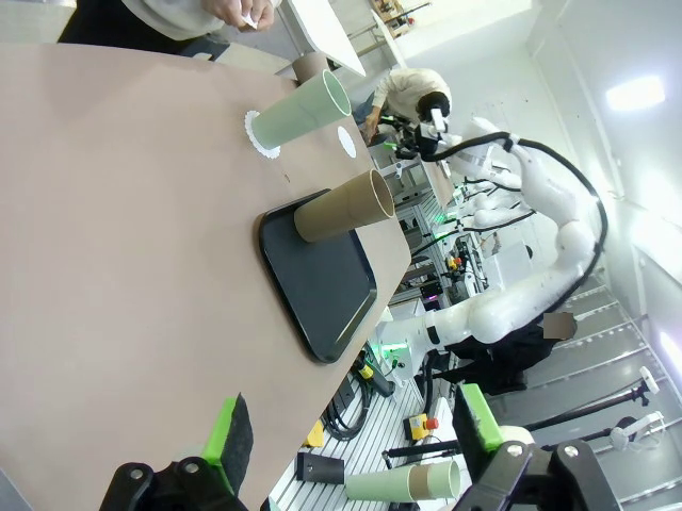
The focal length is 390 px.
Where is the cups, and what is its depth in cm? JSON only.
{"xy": [301, 110], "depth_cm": 59.1}
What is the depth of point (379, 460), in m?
0.937
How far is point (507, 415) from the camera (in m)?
3.677
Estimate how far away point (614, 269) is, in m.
4.351
